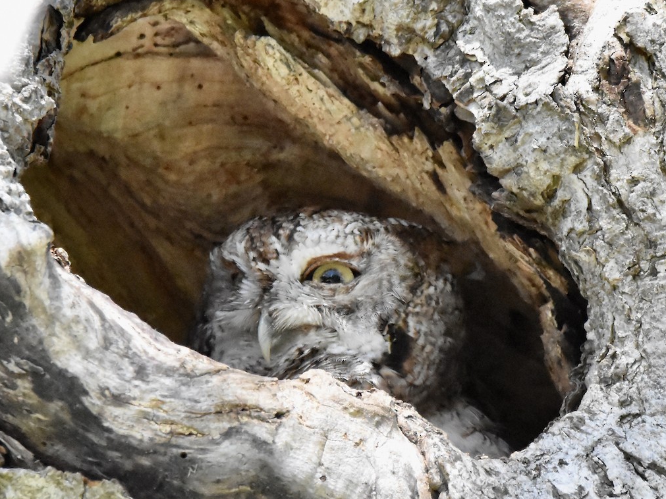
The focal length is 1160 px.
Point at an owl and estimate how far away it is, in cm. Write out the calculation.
Pixel: (344, 313)
Edge pixels: (211, 253), (508, 449)
Apparent size = sqrt((508 - 211)^2 + (449 - 253)^2) = 356 px
Physical size ≈ 9.7 cm
Depth = focal length * physical size / apparent size = 1160 * 9.7 / 356 = 31.6 cm
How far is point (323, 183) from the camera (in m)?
0.342
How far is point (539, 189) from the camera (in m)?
0.251
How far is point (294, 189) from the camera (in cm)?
34.5
